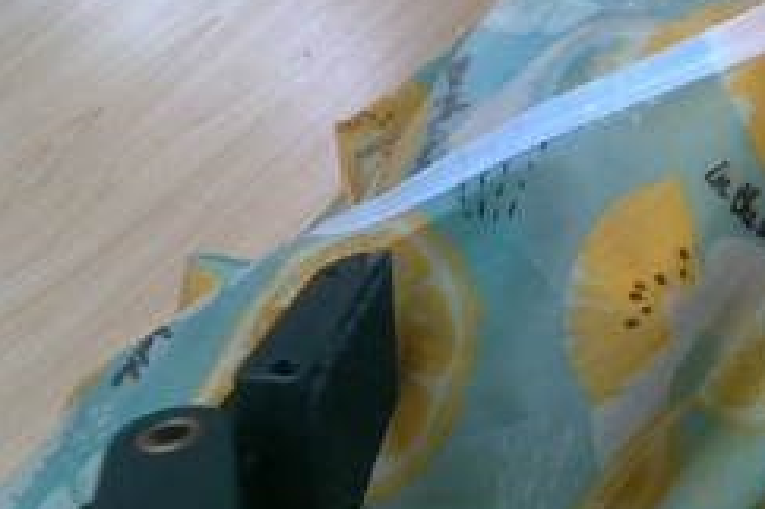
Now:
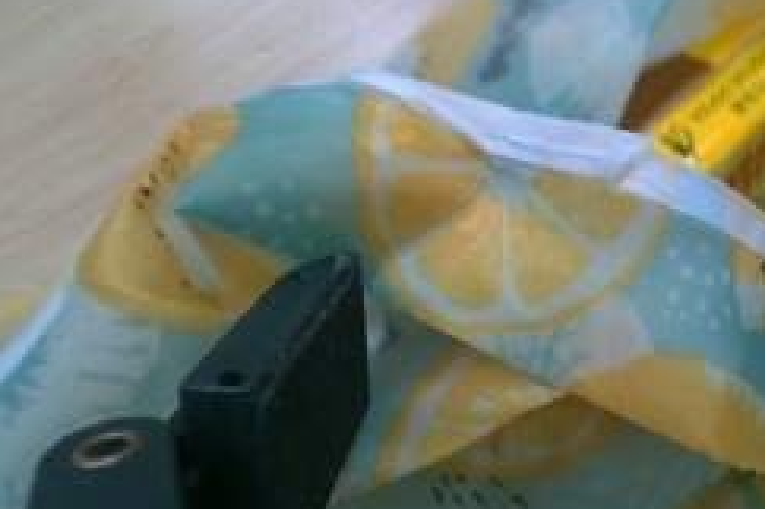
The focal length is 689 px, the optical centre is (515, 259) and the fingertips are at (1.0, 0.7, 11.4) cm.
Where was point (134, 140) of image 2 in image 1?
[72, 233]
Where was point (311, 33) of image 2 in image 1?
[247, 100]
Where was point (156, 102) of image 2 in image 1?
[92, 190]
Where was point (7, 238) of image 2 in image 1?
out of view
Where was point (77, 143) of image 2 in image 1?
[13, 243]
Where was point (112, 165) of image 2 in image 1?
[52, 263]
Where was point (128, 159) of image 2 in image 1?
[68, 255]
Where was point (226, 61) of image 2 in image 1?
[161, 139]
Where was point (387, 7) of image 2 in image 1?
[322, 67]
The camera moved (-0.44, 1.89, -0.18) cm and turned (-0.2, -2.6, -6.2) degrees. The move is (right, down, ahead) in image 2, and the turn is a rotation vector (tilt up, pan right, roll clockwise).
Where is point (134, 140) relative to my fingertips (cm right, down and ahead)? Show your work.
Match in image 1: (72, 233)
Lens distortion: small
With the camera's turn undone = (72, 233) rotated by (0.2, 2.6, 6.2) degrees = (120, 187)
Shift in y = 187 − 140 = 47 px
Pixels from centre = 187 − 259 = -72 px
Depth = (focal length × move down − pixels from centre × move ahead) / shift = (689 × 1.89 − (-72) × (-0.18)) / 47 = (1302.21 − 12.96) / 47 = 1289.25 / 47 = 27.4 cm
Right of the camera ≈ -15.3 cm
Down from the camera ≈ -4.8 cm
Offset = (right, down, depth) − fingertips = (-15.3, -4.8, 27.4) − (1.0, 0.7, 11.4) = (-16.3, -5.5, 16.0) cm
Would closing now pinch that exact spot? no
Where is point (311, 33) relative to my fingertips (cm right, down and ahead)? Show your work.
Match in image 1: (247, 100)
Lens distortion: small
With the camera's turn undone = (247, 100) rotated by (0.2, 2.6, 6.2) degrees = (301, 74)
Shift in y = 74 − 33 = 41 px
Pixels from centre = 74 − 259 = -185 px
Depth = (focal length × move down − pixels from centre × move ahead) / shift = (689 × 1.89 − (-185) × (-0.18)) / 41 = (1302.21 − 33.3) / 41 = 1268.91 / 41 = 30.9 cm
Right of the camera ≈ -9.3 cm
Down from the camera ≈ -10.3 cm
Offset = (right, down, depth) − fingertips = (-9.3, -10.3, 30.9) − (1.0, 0.7, 11.4) = (-10.3, -11.0, 19.5) cm
Would closing now pinch that exact spot? no
